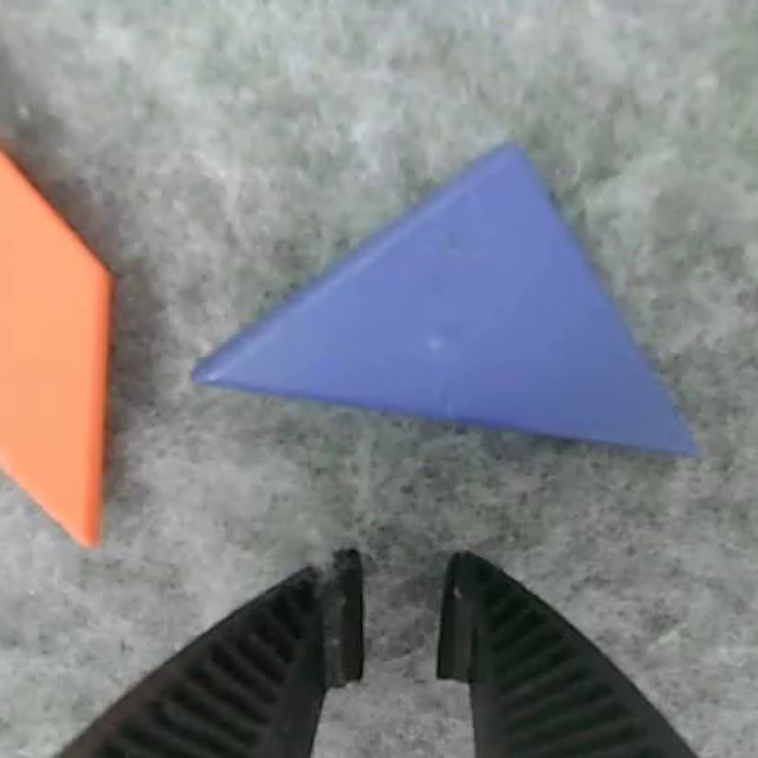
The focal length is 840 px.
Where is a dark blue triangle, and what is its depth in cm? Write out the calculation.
Location: (465, 335)
Endpoints: (442, 418), (481, 157)
Span in the image = sqrt((481 - 442)**2 + (418 - 157)**2) = 264 px
True span ~ 3.1 cm
Depth = focal length * true span / span in the image = 840 * 3.1 / 264 = 9.9 cm
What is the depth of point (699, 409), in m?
0.120
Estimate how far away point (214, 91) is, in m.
0.105
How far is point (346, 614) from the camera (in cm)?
11.1
